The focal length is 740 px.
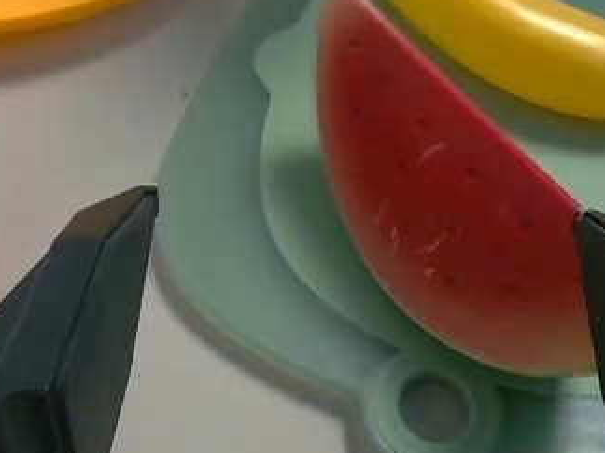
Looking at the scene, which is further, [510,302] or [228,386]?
[228,386]

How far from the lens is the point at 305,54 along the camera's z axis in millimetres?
265

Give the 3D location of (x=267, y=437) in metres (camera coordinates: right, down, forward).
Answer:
(-0.009, 0.054, 0.191)

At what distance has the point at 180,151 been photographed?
245mm

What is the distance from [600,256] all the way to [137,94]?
18.8cm

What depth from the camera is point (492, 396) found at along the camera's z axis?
18.8 centimetres

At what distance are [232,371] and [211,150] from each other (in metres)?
0.078

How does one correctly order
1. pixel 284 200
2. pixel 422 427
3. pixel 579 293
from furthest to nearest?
pixel 284 200, pixel 422 427, pixel 579 293

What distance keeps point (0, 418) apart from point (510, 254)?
4.46 inches

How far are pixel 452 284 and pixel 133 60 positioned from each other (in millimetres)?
157

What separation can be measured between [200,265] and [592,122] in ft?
0.456

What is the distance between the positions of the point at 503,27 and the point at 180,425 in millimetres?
162

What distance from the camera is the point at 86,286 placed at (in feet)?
0.307

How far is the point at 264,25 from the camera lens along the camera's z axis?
0.915 feet

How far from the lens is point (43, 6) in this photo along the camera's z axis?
286 millimetres

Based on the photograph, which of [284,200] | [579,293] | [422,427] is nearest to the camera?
[579,293]

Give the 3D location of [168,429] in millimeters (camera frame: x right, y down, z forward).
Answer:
(-34, 52, 193)

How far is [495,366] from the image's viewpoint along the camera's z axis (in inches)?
6.82

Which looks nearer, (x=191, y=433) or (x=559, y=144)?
(x=191, y=433)

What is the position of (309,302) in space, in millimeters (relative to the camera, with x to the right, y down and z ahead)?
(2, 21, 209)

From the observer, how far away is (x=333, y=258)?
0.707ft

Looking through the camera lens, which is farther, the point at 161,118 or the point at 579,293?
the point at 161,118

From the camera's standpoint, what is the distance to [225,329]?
0.679 feet
